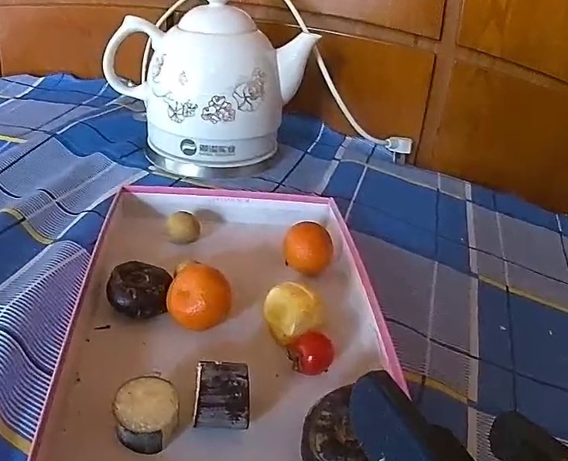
The depth of pixel (468,325) is 36cm.
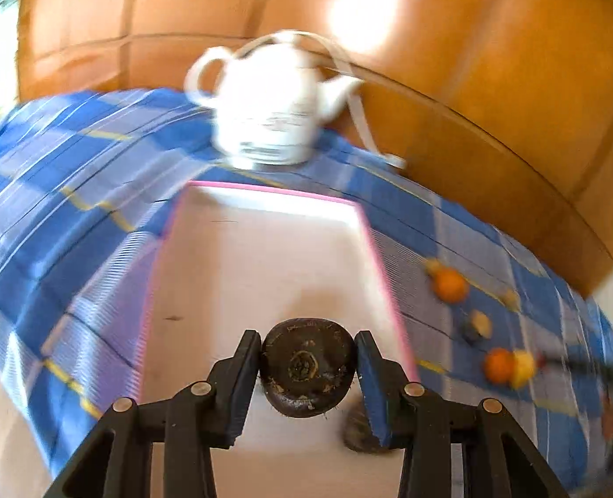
The depth of pixel (297,264) is 26cm.
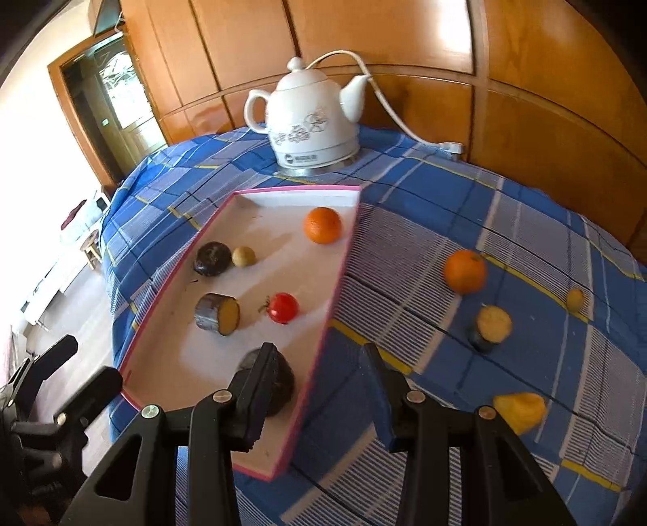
The depth of pixel (285,151) is 36cm.
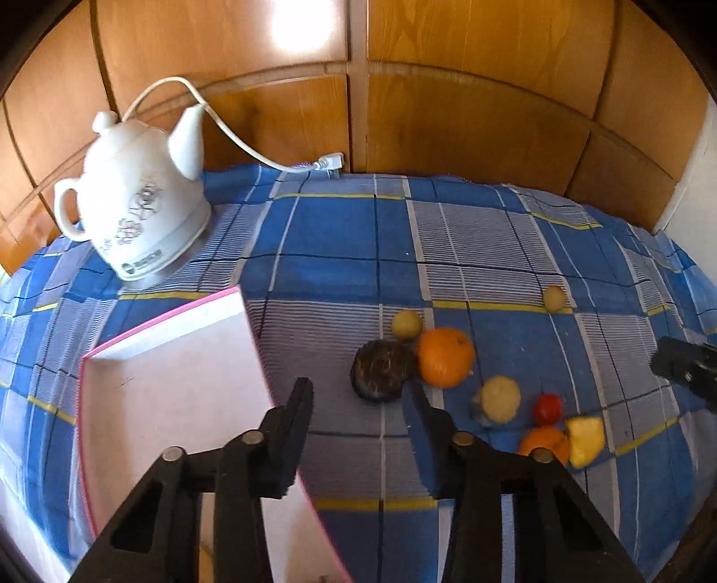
The depth of pixel (384,118) is 30cm.
